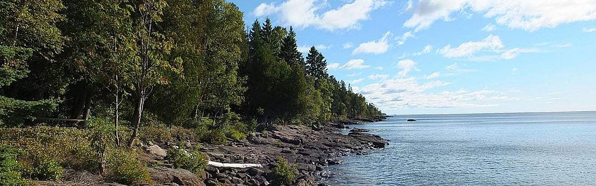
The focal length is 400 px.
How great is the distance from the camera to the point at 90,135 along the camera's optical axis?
45.4 ft

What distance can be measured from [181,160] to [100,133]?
4406mm

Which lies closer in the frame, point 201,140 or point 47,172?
point 47,172

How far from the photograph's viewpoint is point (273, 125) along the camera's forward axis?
4731cm

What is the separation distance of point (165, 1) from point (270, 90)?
32628mm

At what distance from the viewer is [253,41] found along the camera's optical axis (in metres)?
62.4

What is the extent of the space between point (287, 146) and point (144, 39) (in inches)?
945

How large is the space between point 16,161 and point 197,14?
18374 millimetres

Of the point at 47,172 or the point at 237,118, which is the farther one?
the point at 237,118

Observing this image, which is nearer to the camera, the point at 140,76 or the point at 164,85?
the point at 140,76

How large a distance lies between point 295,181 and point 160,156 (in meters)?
6.84

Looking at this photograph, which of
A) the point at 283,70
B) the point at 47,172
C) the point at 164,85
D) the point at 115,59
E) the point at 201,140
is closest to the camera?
the point at 47,172

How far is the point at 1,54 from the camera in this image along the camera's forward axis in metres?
8.53

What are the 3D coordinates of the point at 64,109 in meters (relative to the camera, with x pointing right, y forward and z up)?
(-13.70, 23.67, -0.97)

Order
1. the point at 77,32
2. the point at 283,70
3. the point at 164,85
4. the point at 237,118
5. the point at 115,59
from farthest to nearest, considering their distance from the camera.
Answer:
the point at 283,70, the point at 237,118, the point at 164,85, the point at 77,32, the point at 115,59

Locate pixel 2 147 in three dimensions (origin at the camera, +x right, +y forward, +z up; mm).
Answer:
(-6213, 8492, -1149)

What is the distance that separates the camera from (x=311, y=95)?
198ft

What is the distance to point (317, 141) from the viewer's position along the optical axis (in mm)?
46781

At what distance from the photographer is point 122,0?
1482 cm

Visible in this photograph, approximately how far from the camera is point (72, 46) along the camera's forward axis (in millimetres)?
17812

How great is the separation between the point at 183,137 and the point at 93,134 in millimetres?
13349

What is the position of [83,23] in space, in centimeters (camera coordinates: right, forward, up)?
(-958, 1806, 309)

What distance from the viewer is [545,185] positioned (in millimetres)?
24422
